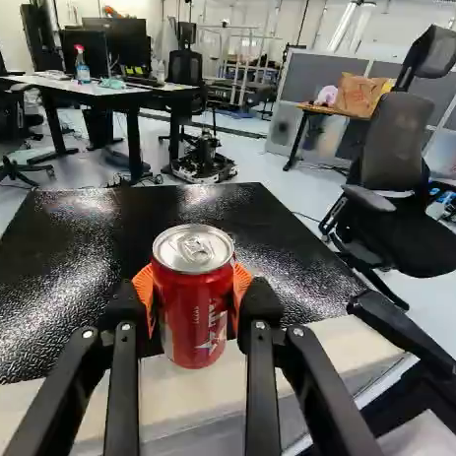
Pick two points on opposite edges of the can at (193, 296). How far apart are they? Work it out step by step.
Physical size ~ 11.3 cm
Edges: (193, 225), (193, 368)
Size in pixels = 368 - 225 = 143 px
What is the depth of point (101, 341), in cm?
12.3
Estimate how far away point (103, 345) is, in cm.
12.1
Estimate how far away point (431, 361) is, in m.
0.218
